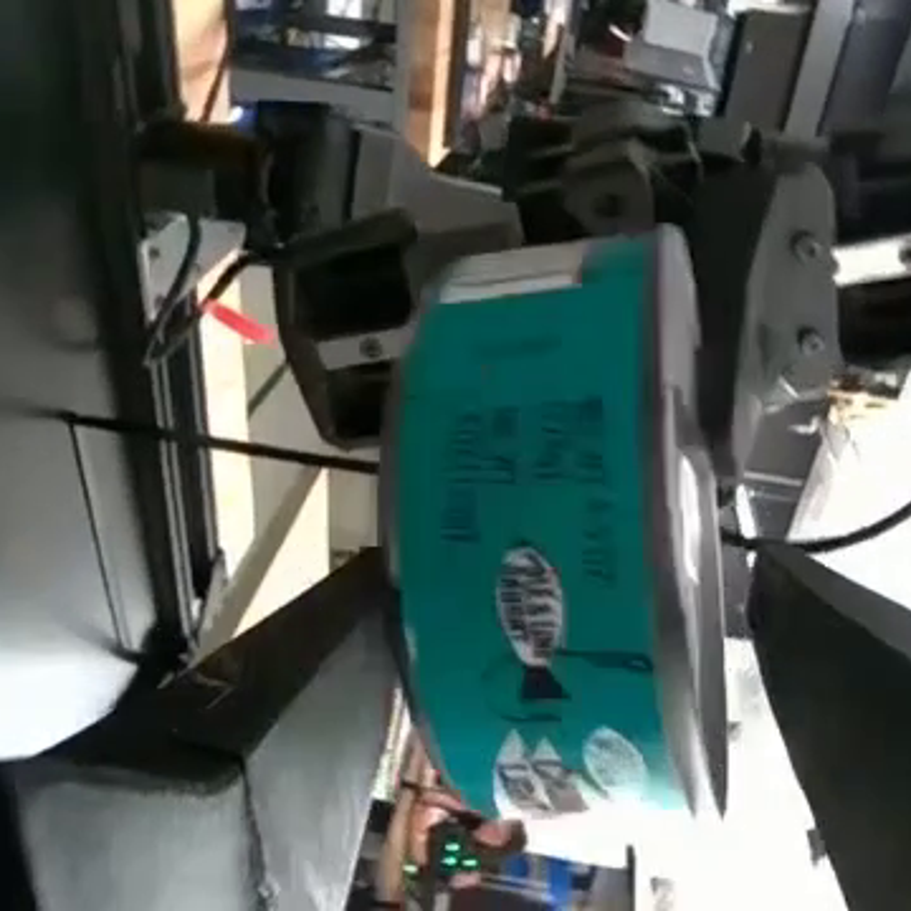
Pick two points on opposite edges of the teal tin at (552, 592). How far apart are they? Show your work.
Real size ≈ 7.1 cm
Edges: (535, 248), (564, 814)
Size in the image = √((564 - 535)² + (814 - 248)²) = 567 px
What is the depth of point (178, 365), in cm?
54.9
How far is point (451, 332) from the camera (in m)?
0.101
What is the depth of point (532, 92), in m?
2.301
